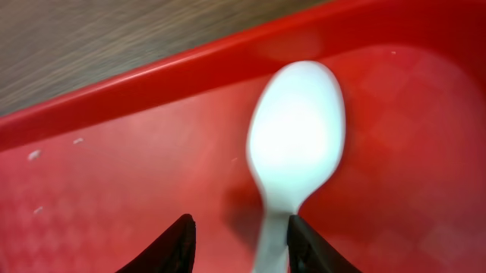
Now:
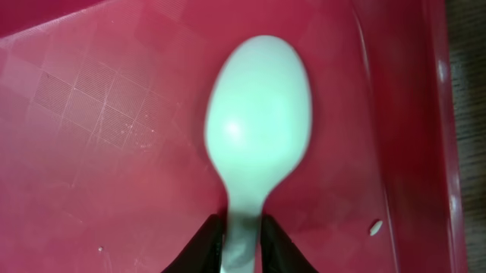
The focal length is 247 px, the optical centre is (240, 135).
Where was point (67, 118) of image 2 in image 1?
[200, 168]
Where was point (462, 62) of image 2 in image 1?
out of view
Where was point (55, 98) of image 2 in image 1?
[193, 151]
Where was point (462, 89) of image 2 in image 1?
out of view
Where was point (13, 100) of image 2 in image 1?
[161, 150]
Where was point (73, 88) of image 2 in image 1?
[209, 145]
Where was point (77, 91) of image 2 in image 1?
[212, 147]
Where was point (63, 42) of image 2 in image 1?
[207, 109]
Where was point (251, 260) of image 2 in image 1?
moved
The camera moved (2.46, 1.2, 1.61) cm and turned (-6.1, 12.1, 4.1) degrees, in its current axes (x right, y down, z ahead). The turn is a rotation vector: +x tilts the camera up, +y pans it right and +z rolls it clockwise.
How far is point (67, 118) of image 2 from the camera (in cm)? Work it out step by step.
Same point in image 1: (200, 168)
Lens distortion: small
Without the rotation = (200, 168) rotated by (6.1, -12.1, -4.1) degrees = (146, 147)
Shift in x = 146 - 67 = 79 px
Pixels from centre = 146 - 240 = -94 px
Depth = (focal length * move right - pixels from centre * move ahead) / shift = (247 * 2.46 - (-94) * 1.61) / 79 = (607.62 - (-151.34)) / 79 = 758.96 / 79 = 9.6 cm
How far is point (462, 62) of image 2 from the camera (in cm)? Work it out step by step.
Same point in image 1: out of view, so can't triangulate
Depth: about 8.2 cm
